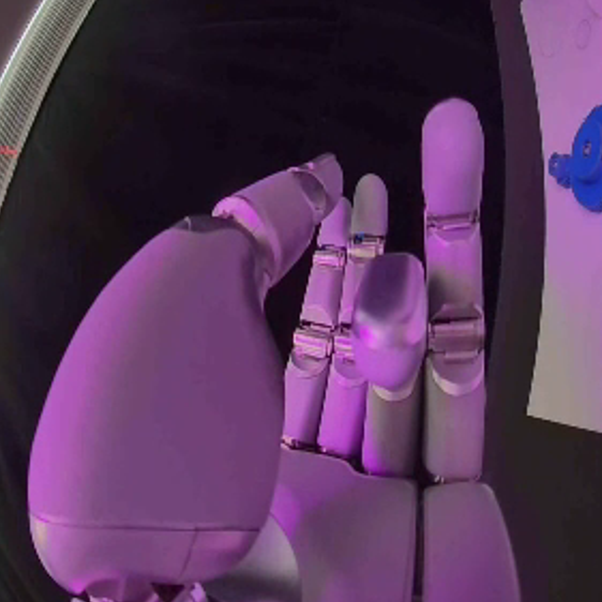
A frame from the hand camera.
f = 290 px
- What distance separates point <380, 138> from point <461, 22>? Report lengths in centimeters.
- 39.8cm
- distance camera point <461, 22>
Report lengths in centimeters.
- 57.5cm
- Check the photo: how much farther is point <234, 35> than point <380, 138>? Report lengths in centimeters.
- 12.8cm
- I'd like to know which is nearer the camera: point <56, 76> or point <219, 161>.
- Point <219, 161>
